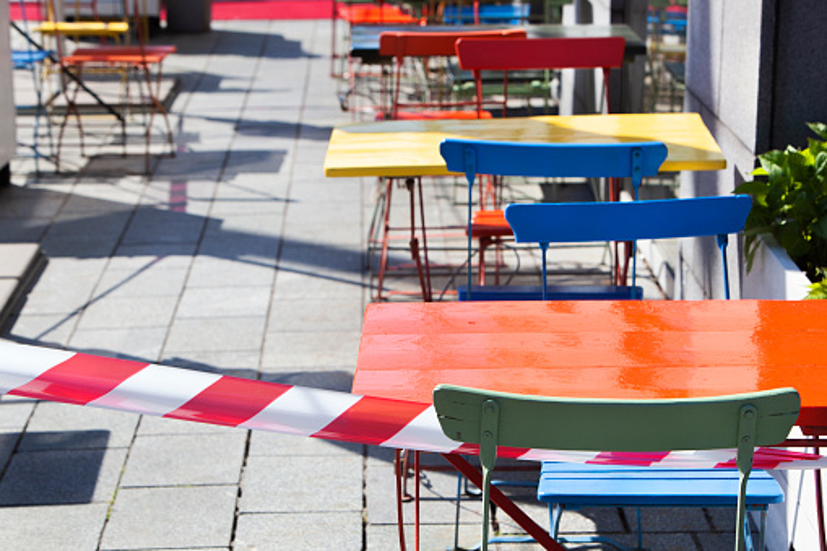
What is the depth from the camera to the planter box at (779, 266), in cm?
674.3
